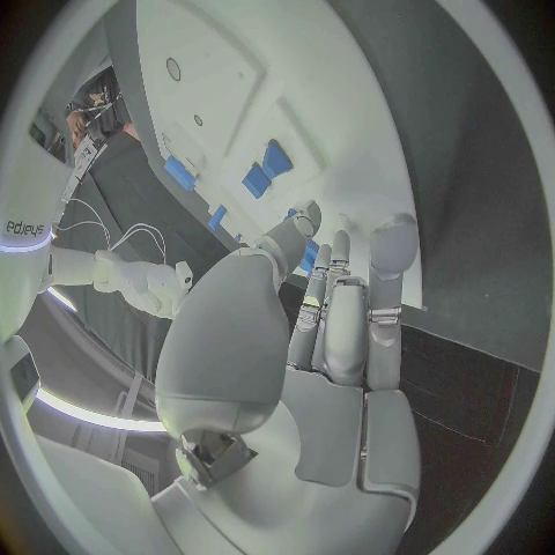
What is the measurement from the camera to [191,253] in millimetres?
1214

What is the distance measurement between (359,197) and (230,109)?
114 mm

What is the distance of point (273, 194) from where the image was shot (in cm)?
15.8

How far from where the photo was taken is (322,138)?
3.34 inches

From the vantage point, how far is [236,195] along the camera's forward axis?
22.7 centimetres

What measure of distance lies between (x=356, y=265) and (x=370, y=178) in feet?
0.33

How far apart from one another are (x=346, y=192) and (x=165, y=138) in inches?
9.84

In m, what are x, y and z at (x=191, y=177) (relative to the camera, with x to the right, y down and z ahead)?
(-0.164, -0.150, 0.243)

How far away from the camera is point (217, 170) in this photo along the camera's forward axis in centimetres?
19.8

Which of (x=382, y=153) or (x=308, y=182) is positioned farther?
(x=308, y=182)

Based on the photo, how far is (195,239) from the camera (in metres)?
1.24

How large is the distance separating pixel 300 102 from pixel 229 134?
77mm

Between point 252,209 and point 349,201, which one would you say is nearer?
point 349,201

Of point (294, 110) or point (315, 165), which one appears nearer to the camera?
point (294, 110)

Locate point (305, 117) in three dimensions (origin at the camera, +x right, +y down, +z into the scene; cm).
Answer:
(1.6, -8.1, 7.9)

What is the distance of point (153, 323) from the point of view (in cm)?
112.7

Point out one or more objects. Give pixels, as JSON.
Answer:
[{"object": "board", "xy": [301, 81]}]

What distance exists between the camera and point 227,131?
116 mm
